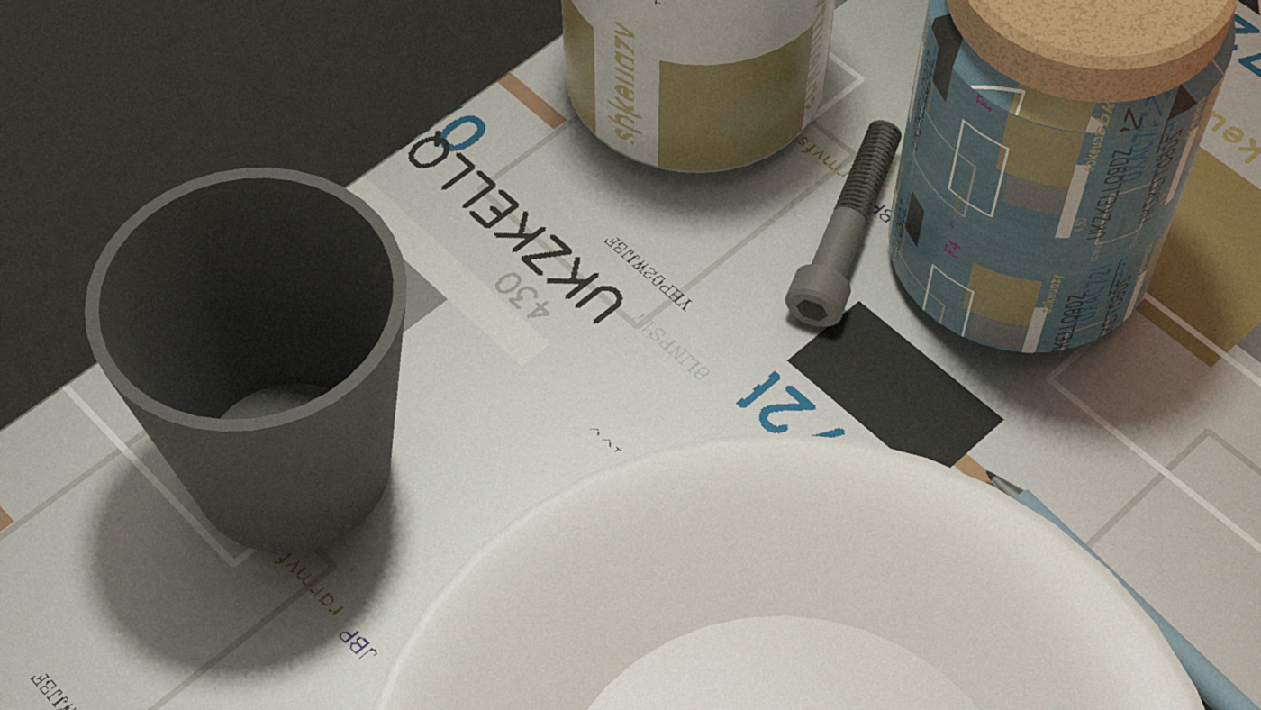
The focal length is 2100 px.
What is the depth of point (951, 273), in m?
0.528
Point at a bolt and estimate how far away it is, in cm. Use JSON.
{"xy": [844, 232], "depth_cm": 55.5}
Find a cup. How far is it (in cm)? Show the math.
Location: (258, 341)
Endpoints: (168, 191), (383, 492)
Size in the image = √((383 - 168)² + (492 - 191)²) = 370 px
Actual size ≈ 9.1 cm
Distance = focal length · actual size / size in the image = 2100 · 9.1 / 370 = 51.6 cm
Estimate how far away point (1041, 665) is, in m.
0.489
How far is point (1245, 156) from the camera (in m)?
0.585
